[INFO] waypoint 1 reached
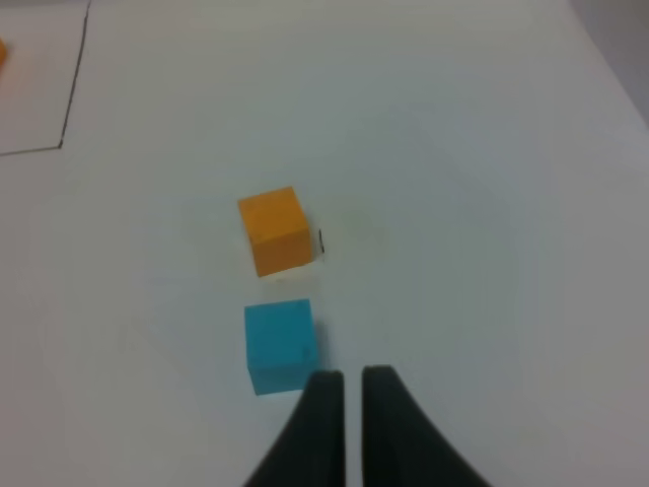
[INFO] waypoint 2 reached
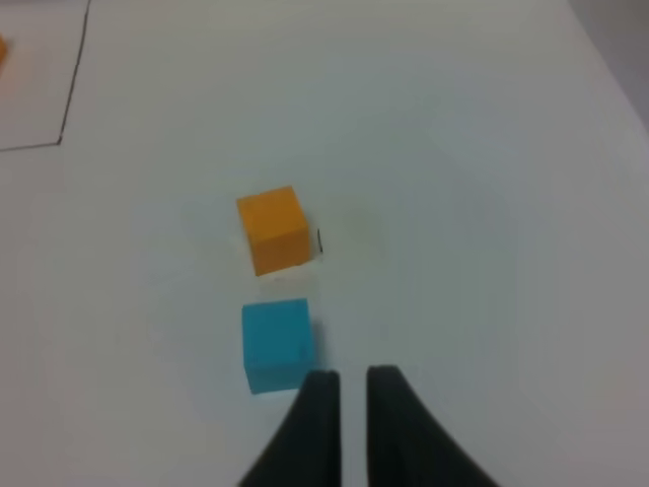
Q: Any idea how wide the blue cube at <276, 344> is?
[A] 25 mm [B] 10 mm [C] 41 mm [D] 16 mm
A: C
